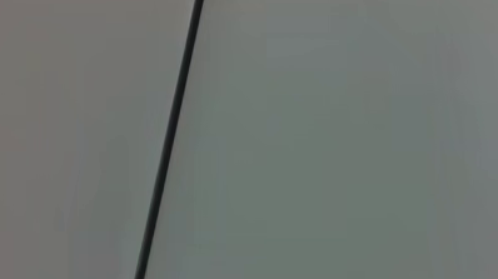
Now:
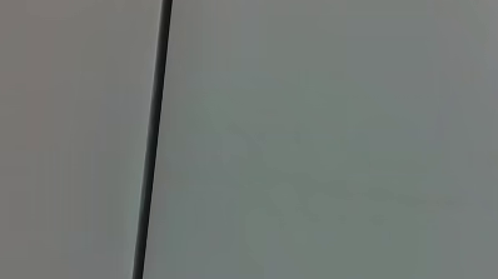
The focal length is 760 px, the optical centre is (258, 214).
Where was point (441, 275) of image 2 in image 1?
out of view
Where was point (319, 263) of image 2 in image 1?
out of view
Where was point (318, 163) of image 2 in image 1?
[307, 246]
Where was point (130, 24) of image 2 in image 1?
[145, 101]
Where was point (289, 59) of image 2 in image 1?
[289, 147]
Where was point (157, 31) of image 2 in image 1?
[169, 110]
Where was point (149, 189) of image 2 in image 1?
[145, 255]
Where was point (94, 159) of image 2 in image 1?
[97, 222]
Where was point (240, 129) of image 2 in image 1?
[237, 207]
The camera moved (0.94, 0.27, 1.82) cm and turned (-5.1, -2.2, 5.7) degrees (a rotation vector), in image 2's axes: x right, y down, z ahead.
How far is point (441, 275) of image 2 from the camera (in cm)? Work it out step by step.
In image 1: out of view, so can't triangulate
Depth by eye ≈ 31.0 cm
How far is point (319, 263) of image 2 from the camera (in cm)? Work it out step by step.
In image 1: out of view, so can't triangulate
Depth by eye ≈ 31.0 cm
